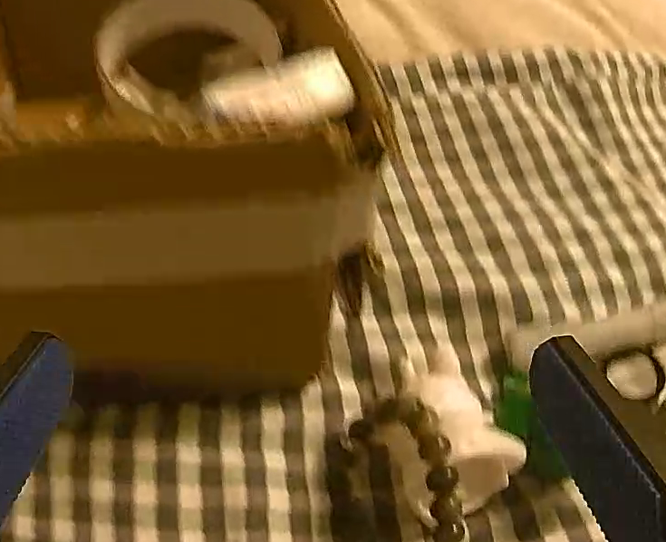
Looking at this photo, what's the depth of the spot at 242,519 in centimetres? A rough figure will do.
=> Approximately 21 cm
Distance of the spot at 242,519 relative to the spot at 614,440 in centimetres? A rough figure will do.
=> Approximately 17 cm
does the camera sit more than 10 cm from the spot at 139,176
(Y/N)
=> Y
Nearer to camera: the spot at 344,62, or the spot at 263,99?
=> The spot at 263,99
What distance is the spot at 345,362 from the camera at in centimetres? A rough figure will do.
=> Approximately 28 cm
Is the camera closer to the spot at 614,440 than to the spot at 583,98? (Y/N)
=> Y
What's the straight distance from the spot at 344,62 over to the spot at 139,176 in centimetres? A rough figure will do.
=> Approximately 9 cm
